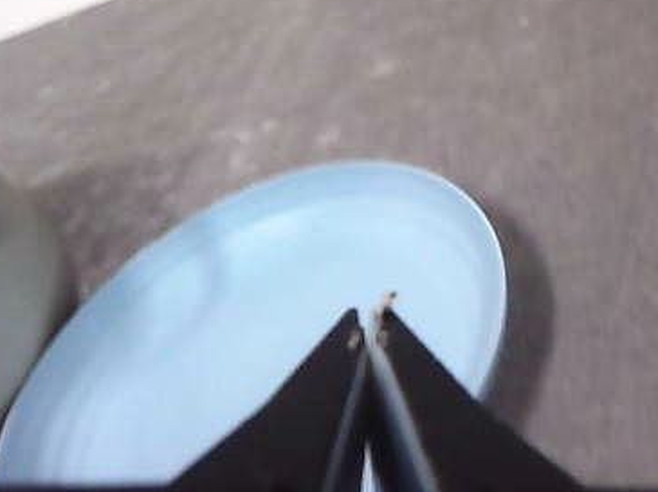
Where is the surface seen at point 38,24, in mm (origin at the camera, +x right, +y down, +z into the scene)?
(-325, -249, 912)

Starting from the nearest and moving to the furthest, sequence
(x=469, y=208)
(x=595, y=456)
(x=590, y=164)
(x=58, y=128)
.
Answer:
(x=595, y=456)
(x=469, y=208)
(x=590, y=164)
(x=58, y=128)

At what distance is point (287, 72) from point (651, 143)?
0.268 metres

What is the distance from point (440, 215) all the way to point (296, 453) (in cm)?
24.0

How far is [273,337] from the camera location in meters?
0.332

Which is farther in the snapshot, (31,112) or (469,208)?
(31,112)

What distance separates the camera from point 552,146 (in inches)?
13.53

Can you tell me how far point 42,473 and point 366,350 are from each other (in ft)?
0.794

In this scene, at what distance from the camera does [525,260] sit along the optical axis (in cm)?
30.2

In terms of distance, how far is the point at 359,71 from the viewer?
1.567 ft

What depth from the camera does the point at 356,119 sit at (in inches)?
17.20

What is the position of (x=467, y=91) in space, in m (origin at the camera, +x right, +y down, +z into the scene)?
(0.071, -0.079, 0.406)

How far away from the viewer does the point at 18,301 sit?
34.3 centimetres

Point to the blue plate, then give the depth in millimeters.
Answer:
[229, 319], 352 millimeters

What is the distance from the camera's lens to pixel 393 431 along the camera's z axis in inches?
3.94

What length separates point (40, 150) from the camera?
609 millimetres

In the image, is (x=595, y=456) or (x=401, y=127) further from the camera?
(x=401, y=127)

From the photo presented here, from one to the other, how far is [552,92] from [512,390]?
0.544 ft
